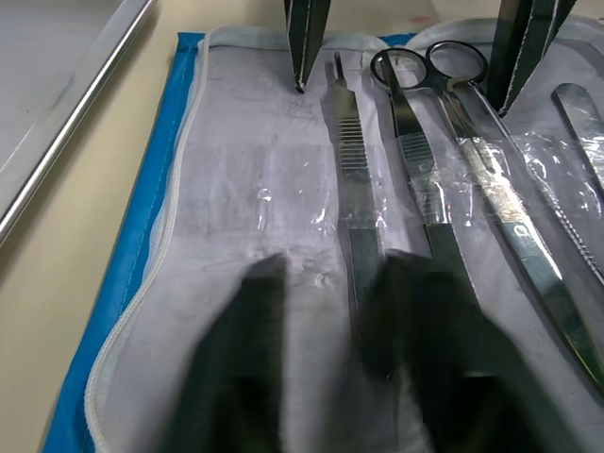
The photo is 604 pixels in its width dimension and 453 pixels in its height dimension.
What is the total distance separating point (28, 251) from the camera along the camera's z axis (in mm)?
114

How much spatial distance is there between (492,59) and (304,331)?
12.0cm

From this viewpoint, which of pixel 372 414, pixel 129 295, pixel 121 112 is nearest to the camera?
pixel 372 414

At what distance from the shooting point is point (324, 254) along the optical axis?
0.104 m

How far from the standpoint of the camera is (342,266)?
10.3 centimetres

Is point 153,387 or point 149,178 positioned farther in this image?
point 149,178

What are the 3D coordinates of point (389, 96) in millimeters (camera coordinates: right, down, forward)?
(32, -47, 139)

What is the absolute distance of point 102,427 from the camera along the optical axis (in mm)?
81

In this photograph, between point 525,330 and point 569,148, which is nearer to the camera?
point 525,330

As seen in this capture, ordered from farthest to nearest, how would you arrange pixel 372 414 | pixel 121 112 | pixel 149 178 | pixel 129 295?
pixel 121 112, pixel 149 178, pixel 129 295, pixel 372 414

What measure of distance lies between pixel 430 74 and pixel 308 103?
0.049 metres

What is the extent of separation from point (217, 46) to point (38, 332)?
123 mm

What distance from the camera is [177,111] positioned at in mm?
136

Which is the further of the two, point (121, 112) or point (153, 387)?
point (121, 112)

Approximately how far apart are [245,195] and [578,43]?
0.146m

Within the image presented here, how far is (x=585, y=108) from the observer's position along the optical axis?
0.129m

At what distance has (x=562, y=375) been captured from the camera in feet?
0.280

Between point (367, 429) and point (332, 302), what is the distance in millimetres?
31

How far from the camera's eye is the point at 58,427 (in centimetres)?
8.4

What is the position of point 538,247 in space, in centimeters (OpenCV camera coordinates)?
(6.5, 0.7, 10.2)

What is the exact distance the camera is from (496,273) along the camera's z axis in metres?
0.099

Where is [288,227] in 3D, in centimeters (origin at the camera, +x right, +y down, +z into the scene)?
(-0.4, 0.1, 10.8)

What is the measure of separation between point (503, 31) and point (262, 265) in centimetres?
11.6
